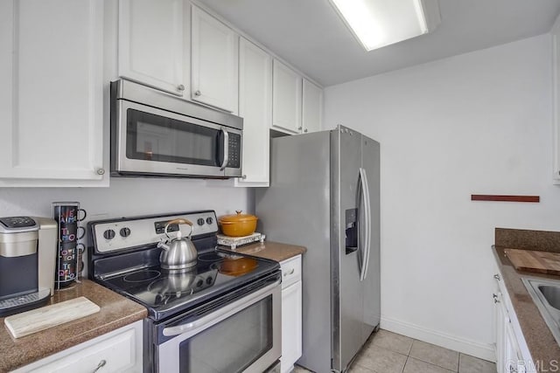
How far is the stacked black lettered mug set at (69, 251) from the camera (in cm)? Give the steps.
Edges: (69, 201), (69, 286)
Actual size ≈ 37.2 cm
Size in pixels = 286 − 201 = 85 px
Focal length ≈ 270 px
Depth = focal length × actual size ÷ size in pixels = 270 × 37.2 ÷ 85 = 118.2 cm
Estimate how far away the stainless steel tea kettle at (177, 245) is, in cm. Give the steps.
Edges: (177, 218), (177, 269)
Actual size ≈ 27.8 cm
Size in pixels = 269 − 218 = 51 px
Depth = focal length × actual size ÷ size in pixels = 270 × 27.8 ÷ 51 = 147.2 cm
